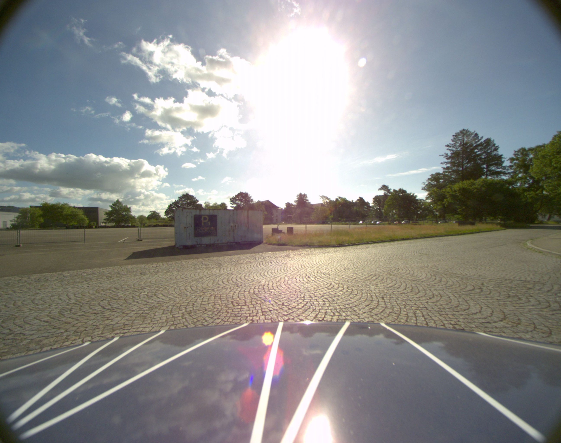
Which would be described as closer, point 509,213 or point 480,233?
point 480,233

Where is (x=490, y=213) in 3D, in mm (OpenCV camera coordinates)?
(44587, -2234, 42090)

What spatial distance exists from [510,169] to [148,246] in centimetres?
8785

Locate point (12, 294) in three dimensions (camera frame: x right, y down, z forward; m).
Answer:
(-6.88, 1.82, 5.04)

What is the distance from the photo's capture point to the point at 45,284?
5909mm

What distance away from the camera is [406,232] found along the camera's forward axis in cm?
2151

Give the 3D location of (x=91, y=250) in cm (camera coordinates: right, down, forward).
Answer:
(-1252, 175, 1298)

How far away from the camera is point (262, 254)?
35.5 ft

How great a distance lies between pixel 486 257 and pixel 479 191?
161ft

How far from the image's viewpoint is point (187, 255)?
35.3 ft

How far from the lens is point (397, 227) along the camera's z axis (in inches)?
947

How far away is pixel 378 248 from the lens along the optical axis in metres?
13.3

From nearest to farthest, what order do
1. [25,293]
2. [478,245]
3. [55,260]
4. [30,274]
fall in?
[25,293] → [30,274] → [55,260] → [478,245]

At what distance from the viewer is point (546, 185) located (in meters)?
33.7

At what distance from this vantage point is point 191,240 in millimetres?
12854

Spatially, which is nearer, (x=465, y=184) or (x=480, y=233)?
(x=480, y=233)

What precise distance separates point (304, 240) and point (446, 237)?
17569mm

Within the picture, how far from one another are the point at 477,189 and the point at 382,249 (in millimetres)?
49176

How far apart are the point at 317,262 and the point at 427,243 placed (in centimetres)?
1277

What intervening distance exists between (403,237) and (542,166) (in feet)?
142

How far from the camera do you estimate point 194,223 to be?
12.9m

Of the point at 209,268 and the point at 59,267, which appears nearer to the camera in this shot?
the point at 209,268

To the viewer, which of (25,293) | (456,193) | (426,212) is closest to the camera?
(25,293)
